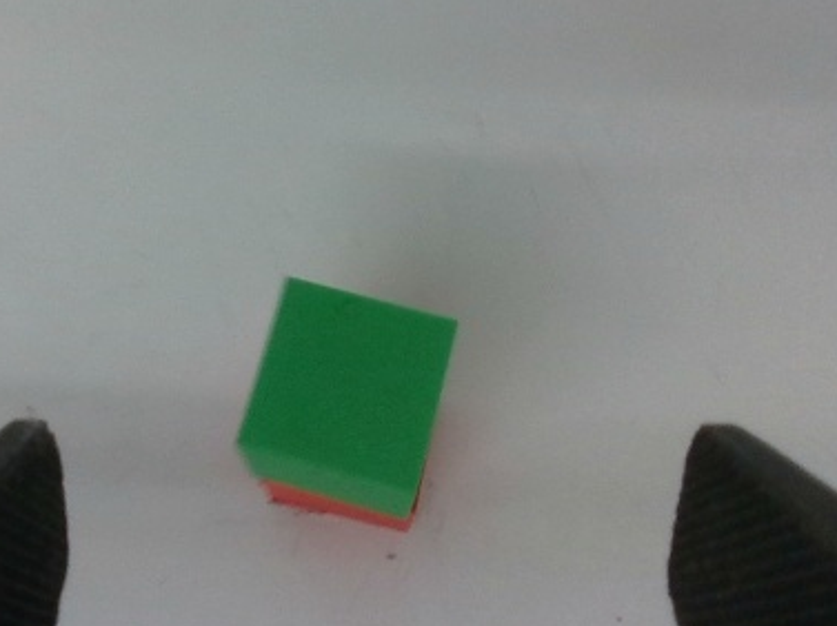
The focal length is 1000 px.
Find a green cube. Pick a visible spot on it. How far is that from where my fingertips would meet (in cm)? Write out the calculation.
Where the fingertips would meet: pixel (365, 503), depth ≈ 11.9 cm
Green cube: pixel (349, 391), depth ≈ 27.7 cm
Ahead = object depth - fingertip depth = 27.7 - 11.9 = 15.8 cm
Right of the fingertips ≈ 0.5 cm
Down from the fingertips ≈ 1.2 cm
Total distance = √(ahead² + right² + down²) = √(15.8² + 0.5² + 1.2²) = 15.9 cm
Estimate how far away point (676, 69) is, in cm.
42.4
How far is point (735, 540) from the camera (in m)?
0.102
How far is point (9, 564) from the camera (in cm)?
10.2
